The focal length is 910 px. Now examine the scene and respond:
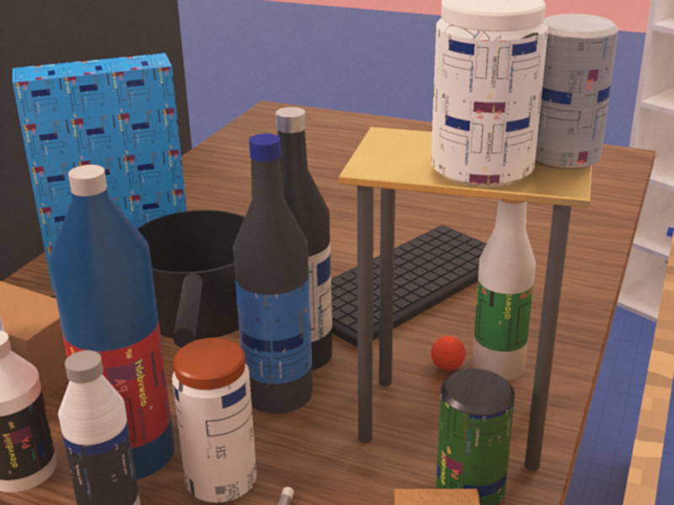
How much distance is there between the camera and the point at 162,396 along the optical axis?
87.7 cm

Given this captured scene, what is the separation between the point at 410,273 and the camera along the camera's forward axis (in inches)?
47.28

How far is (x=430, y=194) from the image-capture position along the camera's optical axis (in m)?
1.459

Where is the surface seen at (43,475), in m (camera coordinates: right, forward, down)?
(-0.287, 0.886, 0.218)

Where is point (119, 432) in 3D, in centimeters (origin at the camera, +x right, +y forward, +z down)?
(-19.1, 79.5, 15.8)

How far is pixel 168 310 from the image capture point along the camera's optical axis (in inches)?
42.70

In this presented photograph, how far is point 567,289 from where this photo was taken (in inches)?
46.94

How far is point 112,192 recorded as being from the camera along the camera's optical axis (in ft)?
3.829

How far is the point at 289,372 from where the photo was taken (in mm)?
953

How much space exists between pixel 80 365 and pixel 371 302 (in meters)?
0.269

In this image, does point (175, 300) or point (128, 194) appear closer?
point (175, 300)

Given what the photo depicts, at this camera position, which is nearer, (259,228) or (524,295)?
(259,228)

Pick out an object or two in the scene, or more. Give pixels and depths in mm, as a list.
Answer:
- ball (448, 353): 1016 mm
- bottle (505, 295): 967 mm
- jar (215, 419): 805 mm

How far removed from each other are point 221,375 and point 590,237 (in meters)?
0.719

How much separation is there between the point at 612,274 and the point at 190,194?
0.671m

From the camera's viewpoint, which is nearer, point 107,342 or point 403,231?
point 107,342

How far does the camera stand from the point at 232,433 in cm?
81.9

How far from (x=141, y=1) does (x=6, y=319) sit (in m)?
0.927
